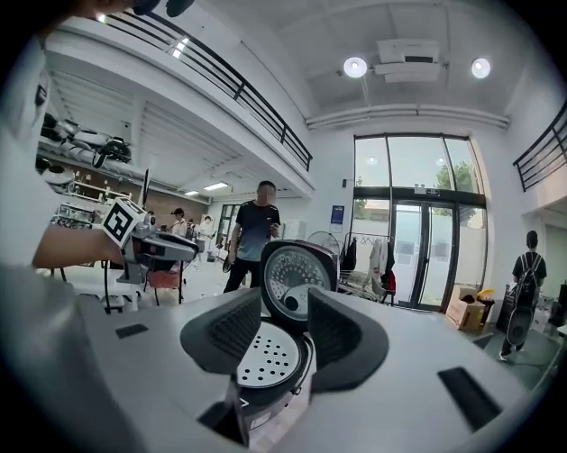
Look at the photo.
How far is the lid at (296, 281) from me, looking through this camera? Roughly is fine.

approximately 40 cm

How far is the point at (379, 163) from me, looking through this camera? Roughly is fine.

approximately 294 cm

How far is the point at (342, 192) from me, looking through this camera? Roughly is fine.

approximately 325 cm

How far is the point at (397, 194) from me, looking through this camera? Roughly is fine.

approximately 261 cm

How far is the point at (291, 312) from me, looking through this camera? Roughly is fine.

approximately 39 cm

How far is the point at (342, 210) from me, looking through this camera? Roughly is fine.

approximately 317 cm

